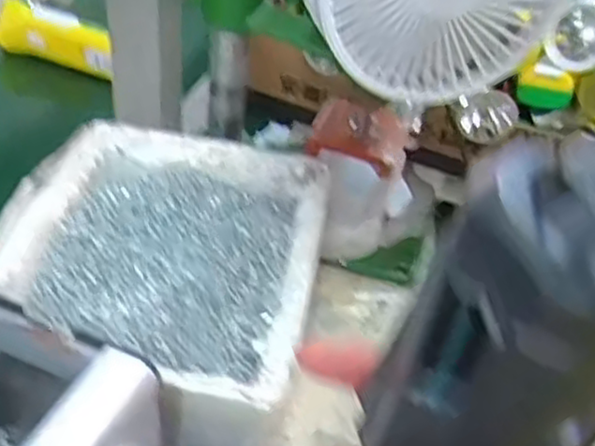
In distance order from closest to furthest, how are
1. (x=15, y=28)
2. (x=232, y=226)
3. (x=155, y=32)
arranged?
(x=232, y=226), (x=155, y=32), (x=15, y=28)

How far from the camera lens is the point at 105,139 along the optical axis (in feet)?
1.61

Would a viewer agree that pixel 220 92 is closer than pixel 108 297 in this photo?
No

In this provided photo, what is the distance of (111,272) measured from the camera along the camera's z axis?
0.42m

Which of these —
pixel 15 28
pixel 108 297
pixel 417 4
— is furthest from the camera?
pixel 15 28

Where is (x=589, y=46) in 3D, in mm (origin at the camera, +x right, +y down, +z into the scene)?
(227, -137, 578)

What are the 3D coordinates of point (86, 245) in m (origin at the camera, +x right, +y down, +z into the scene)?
(-0.122, 0.013, 0.429)

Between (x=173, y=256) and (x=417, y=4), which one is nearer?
(x=417, y=4)

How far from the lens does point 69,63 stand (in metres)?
0.71

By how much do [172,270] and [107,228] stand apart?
2.03 inches

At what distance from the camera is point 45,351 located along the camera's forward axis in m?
0.31

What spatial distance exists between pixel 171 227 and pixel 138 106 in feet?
0.43

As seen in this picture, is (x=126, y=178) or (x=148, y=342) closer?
(x=148, y=342)

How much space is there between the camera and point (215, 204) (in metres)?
0.47

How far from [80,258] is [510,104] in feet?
1.09

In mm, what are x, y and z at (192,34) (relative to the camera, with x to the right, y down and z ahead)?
(-78, -141, 553)

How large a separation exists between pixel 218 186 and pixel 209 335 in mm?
126

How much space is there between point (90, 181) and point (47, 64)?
31.8cm

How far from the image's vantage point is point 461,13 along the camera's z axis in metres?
0.38

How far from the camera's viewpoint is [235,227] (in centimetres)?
45.5

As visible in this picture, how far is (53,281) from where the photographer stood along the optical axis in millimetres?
405

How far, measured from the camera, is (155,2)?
497 mm

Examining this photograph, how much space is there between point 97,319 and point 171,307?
0.04m
